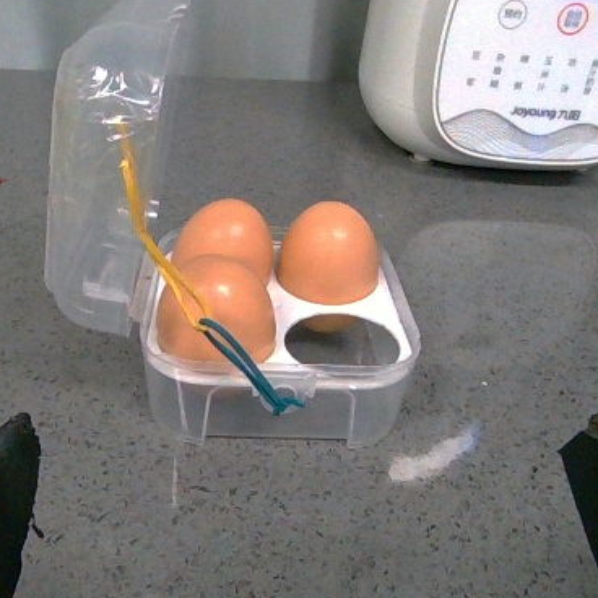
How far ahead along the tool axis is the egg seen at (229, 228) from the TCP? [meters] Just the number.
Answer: 0.159
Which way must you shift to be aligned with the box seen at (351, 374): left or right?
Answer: right
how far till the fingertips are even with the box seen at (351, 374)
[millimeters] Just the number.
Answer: 100
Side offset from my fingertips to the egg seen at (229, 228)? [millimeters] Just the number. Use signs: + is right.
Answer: -14
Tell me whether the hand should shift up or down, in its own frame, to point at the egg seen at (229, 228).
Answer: down
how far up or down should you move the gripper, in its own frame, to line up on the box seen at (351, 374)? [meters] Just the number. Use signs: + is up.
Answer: -0.061
